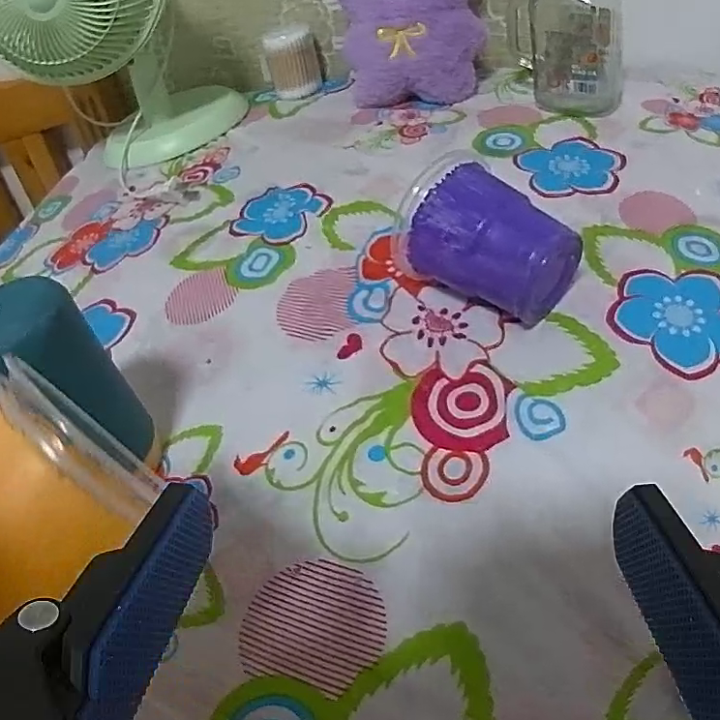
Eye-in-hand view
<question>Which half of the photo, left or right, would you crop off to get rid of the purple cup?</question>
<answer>right</answer>
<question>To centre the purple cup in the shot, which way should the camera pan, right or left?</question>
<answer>right</answer>
